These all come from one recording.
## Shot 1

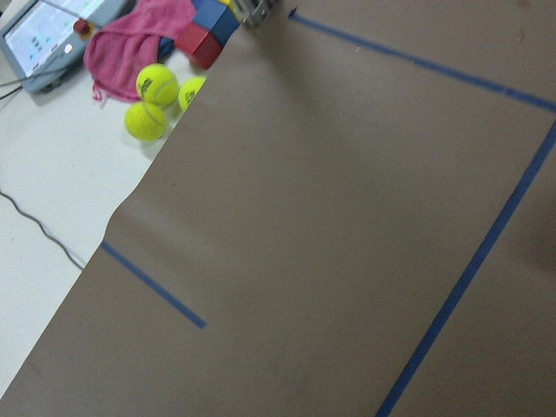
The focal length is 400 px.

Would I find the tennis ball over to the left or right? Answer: left
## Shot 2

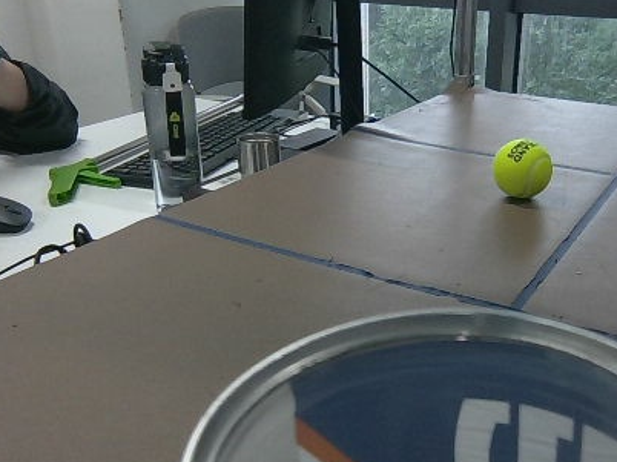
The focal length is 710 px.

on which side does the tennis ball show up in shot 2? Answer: right
